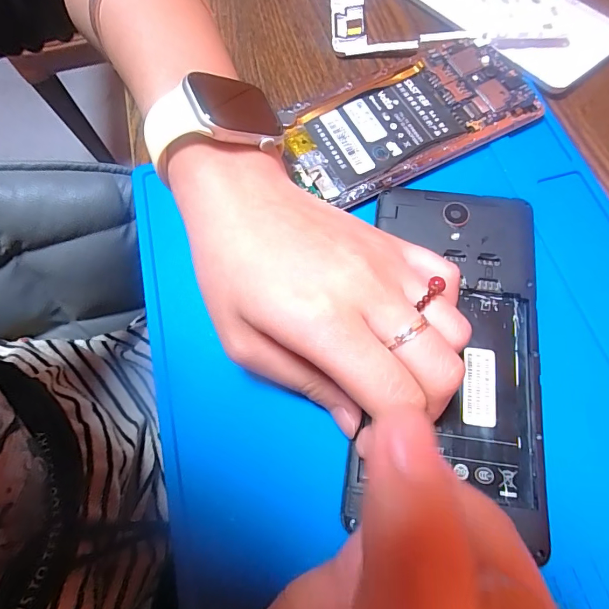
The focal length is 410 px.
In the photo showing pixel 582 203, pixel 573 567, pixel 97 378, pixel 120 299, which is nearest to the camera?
pixel 573 567

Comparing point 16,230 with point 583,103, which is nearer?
point 583,103

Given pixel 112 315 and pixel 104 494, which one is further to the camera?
pixel 112 315

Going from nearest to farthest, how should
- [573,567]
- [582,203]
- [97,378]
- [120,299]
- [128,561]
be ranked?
[573,567] → [582,203] → [128,561] → [97,378] → [120,299]

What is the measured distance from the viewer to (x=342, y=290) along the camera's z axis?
0.14 metres

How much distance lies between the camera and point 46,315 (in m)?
0.52

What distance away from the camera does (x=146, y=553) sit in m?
0.35

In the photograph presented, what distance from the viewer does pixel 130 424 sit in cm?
41.2

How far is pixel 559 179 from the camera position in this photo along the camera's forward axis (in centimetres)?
20.0

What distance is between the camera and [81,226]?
45.9cm

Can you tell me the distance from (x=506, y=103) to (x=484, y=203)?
2.63 inches

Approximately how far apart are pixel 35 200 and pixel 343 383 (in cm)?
43.9

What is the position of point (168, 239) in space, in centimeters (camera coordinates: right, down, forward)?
(-6.8, -3.4, 21.1)

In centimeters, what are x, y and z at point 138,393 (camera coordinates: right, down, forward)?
(-16.8, 8.8, 44.5)

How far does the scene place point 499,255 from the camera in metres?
0.18

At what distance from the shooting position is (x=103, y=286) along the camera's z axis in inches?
20.26

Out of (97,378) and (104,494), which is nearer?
(104,494)

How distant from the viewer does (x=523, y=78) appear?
211mm

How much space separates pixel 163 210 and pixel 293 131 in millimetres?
79

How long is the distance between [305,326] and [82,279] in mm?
452

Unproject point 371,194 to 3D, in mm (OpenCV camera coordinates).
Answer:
(34, -56, 201)

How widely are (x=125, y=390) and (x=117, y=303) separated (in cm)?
13.7

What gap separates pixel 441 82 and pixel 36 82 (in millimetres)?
909
